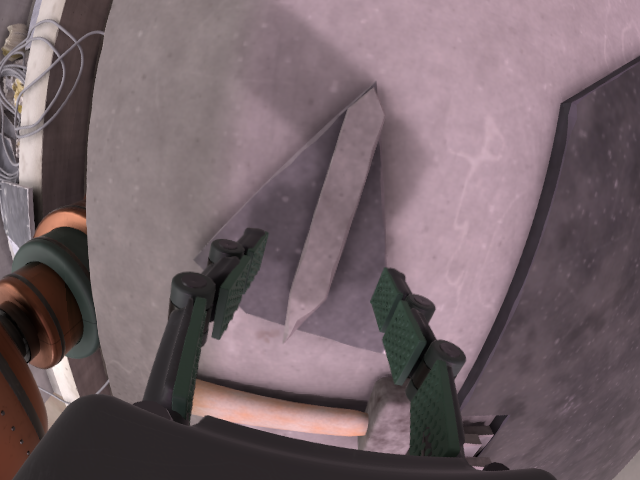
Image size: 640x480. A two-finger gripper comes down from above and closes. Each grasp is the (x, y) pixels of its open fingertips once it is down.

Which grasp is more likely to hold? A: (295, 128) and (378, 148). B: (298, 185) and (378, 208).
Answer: B

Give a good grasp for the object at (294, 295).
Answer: [[296, 217], [361, 237]]

